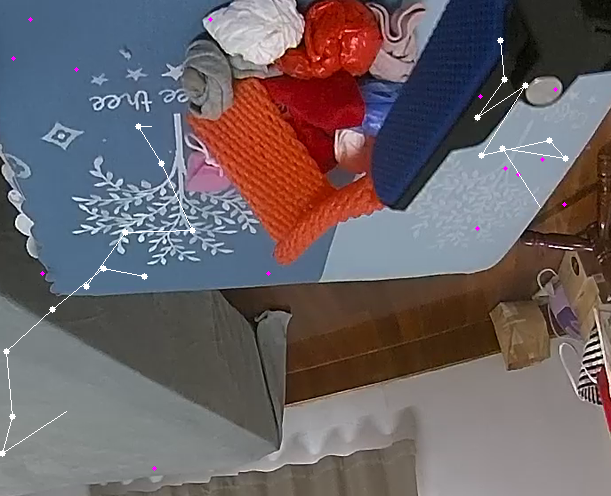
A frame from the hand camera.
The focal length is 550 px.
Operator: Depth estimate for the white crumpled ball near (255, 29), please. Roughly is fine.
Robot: 33 cm
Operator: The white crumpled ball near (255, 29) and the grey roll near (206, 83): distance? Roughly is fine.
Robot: 5 cm
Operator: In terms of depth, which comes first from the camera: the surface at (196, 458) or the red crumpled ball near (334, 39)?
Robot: The red crumpled ball near (334, 39)
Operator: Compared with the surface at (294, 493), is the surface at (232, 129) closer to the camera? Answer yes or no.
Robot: Yes
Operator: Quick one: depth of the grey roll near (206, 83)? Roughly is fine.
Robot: 35 cm
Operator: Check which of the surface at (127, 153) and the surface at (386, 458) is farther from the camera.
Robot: The surface at (386, 458)
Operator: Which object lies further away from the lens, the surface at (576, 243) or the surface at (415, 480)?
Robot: The surface at (415, 480)
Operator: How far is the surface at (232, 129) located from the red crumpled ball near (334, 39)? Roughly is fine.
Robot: 10 cm
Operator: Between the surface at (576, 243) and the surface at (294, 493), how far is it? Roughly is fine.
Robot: 147 cm
